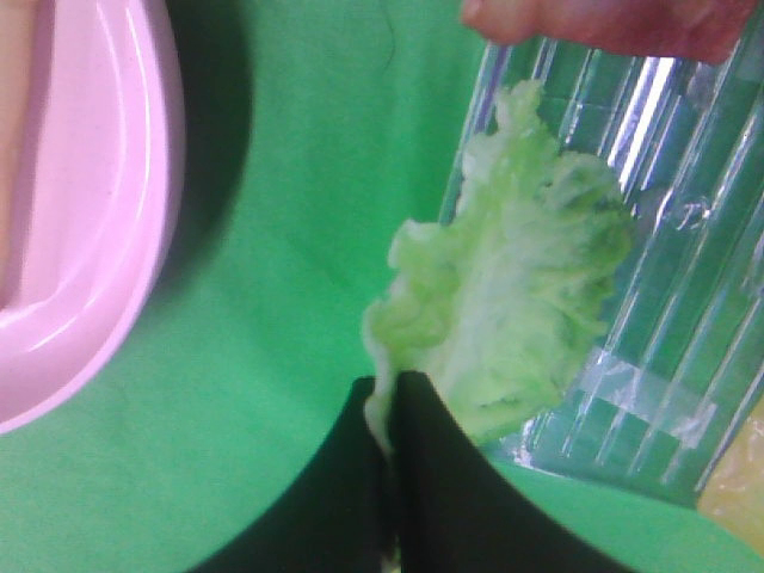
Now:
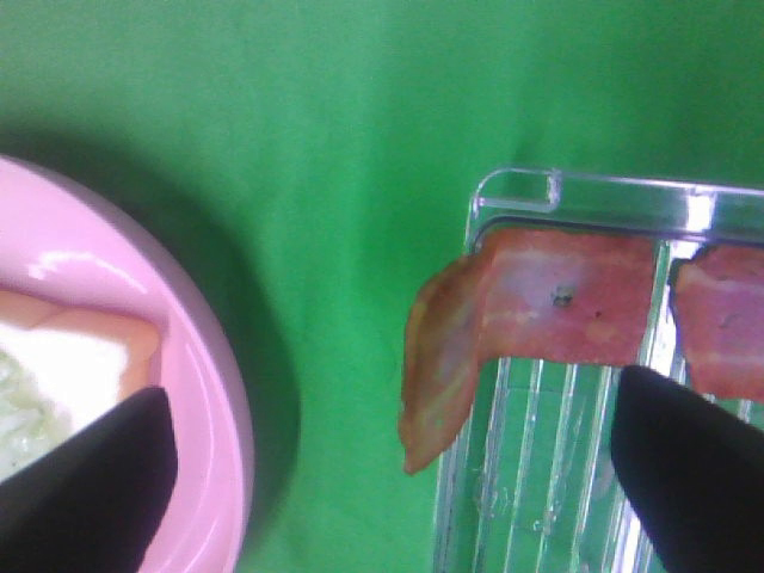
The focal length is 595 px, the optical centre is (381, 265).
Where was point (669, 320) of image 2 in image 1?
out of view
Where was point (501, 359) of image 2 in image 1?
[541, 47]
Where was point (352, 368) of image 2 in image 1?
[327, 51]
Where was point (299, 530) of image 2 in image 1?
[237, 280]
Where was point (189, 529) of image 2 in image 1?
[88, 267]
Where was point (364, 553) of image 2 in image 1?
[321, 313]
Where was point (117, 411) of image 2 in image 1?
on the gripper
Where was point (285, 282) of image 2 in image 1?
out of view
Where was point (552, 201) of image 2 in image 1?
out of view
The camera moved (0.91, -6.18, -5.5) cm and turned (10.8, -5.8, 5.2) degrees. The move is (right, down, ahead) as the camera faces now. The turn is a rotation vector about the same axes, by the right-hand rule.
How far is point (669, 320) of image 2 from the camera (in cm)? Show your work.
Match in image 1: out of view, so can't triangulate
Estimated depth ≈ 19.2 cm
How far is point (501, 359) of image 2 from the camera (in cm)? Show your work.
Match in image 1: (541, 47)
Lens distortion: small
Corrected for the turn = (541, 47) rotated by (-10.8, 5.8, -5.2) degrees = (582, 147)
Parallax in y = 147 - 359 = -212 px
Pixels from centre = 147 - 265 = -118 px
Depth = (focal length × move down - pixels from centre × move ahead) / parallax = (595 × (-6.18) - (-118) × (-5.5)) / (-212) = (-3677.1 - 649) / (-212) = -4326.1 / (-212) = 20.4 cm
